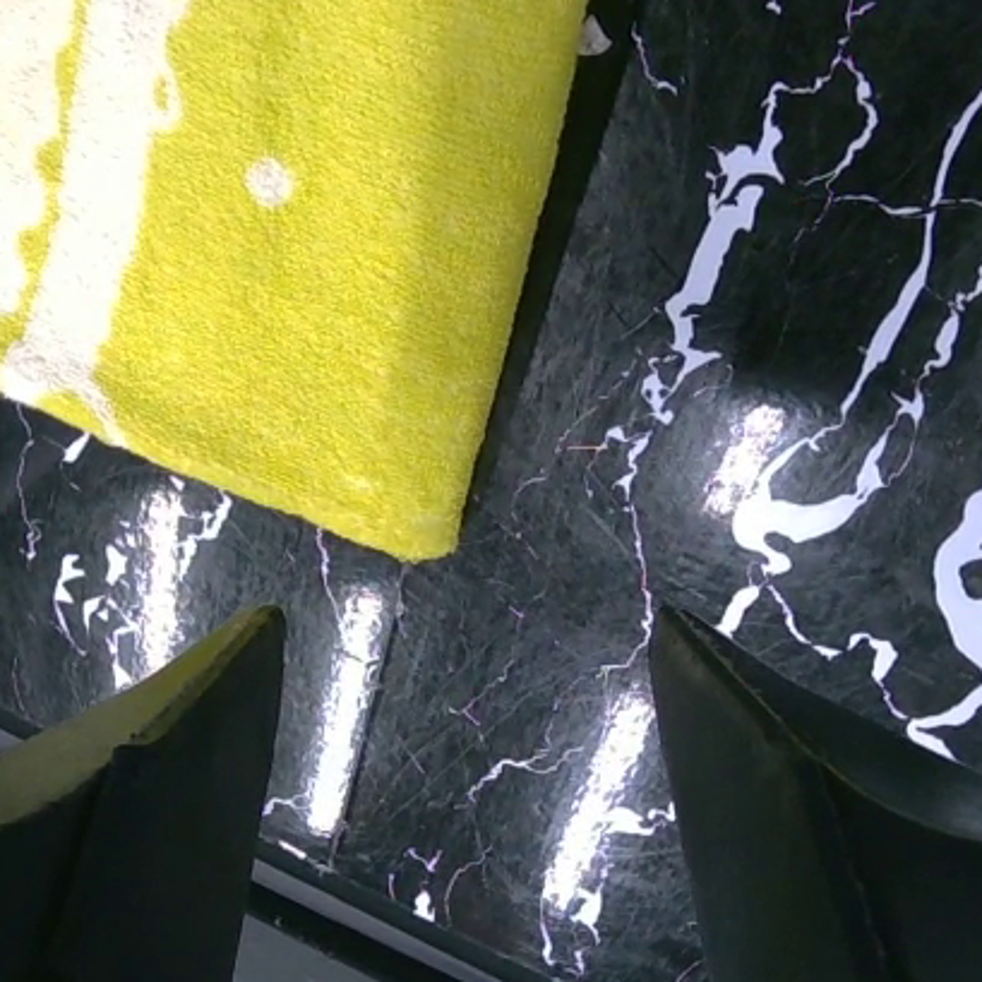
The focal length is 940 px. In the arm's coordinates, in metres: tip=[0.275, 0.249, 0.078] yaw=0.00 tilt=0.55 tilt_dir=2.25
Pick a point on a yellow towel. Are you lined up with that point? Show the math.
Yellow towel: at (190, 181)
Where the gripper would land: (579, 464)
Gap right in the image ≈ -0.076 m
Gap up in the image ≈ 0.060 m
Image right, in the arm's axes = (cos(yaw), sin(yaw)) = (cos(0.00), sin(0.00)) = (1.000, 0.000)
Image up, in the arm's axes = (-sin(yaw), cos(yaw)) = (0.000, 1.000)
Move = gap right × image right + gap up × image up = -0.076 × (1.000, 0.000) + 0.060 × (0.000, 1.000) = (-0.076, 0.060) m
New position = tip + move = (0.275, 0.249) + (-0.076, 0.060) = (0.199, 0.309) m
Distance to move = √((-0.076)² + 0.060²) = 0.097 m
Lined up (within 0.02 m)? 0.097 ≥ 0.02, so no
